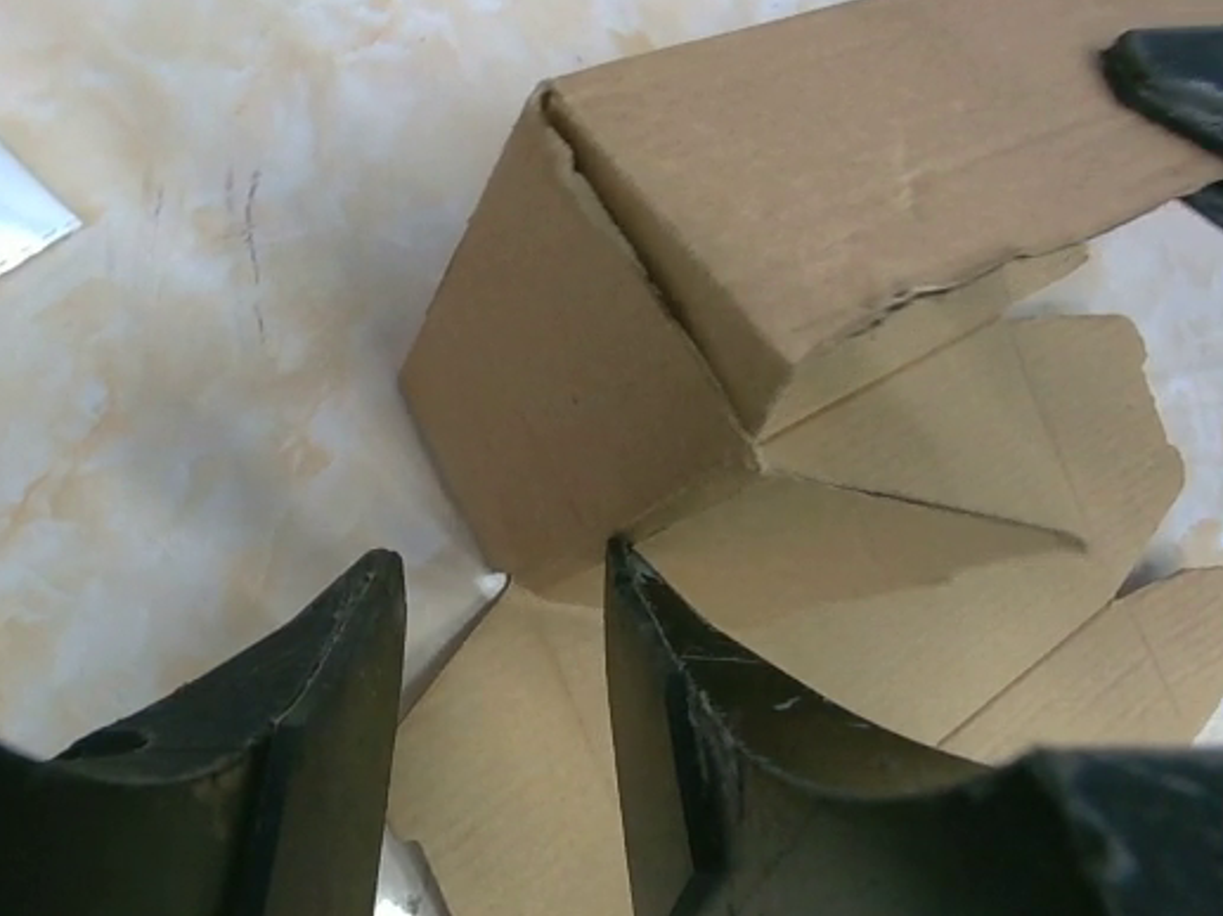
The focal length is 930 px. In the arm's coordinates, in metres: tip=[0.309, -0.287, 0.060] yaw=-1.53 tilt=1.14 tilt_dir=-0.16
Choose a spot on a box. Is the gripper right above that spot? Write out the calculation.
Box: at (715, 339)
Where the gripper would land: (418, 593)
Error right in the picture ≈ 0.003 m
Error up in the picture ≈ 0.020 m
Picture right, in the arm's axes = (cos(yaw), sin(yaw)) = (cos(-1.53), sin(-1.53)) = (0.041, -0.999)
Picture up, in the arm's axes = (-sin(yaw), cos(yaw)) = (0.999, 0.041)
Move = error right × picture right + error up × picture up = 0.003 × (0.041, -0.999) + 0.020 × (0.999, 0.041) = (0.020, -0.002) m
Target = tip + move = (0.309, -0.287) + (0.020, -0.002) = (0.329, -0.289) m
Length of the move = √(0.020² + (-0.002)²) = 0.02010 m
Lined up (within 0.02 m)? 0.02010 ≥ 0.02, so no
